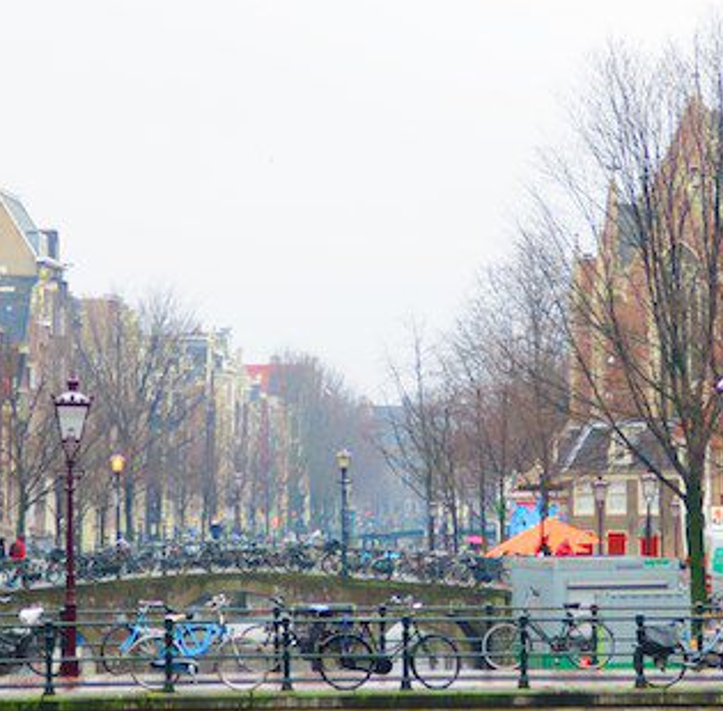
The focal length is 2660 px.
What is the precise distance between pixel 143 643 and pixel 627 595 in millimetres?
15544

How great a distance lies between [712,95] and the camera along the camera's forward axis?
63.1m

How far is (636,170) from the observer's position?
6253 centimetres

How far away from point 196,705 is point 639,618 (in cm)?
637

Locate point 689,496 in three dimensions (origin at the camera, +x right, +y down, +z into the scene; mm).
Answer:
(7238, 3122, 59081)

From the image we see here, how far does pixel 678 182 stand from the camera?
6273 cm

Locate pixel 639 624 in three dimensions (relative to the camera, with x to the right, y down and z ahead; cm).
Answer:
(394, 383, 3786)

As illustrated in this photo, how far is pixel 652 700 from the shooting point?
120 feet

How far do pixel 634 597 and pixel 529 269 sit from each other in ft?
75.6

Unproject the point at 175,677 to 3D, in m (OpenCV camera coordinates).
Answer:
(-2.67, 4.63, 38.01)

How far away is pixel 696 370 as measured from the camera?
2469 inches

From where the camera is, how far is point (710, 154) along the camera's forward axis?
61.4 meters

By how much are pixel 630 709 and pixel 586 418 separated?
27869 mm

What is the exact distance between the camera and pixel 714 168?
60.9 m

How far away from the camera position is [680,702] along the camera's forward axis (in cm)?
3691

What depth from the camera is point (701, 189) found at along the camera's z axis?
61896 mm
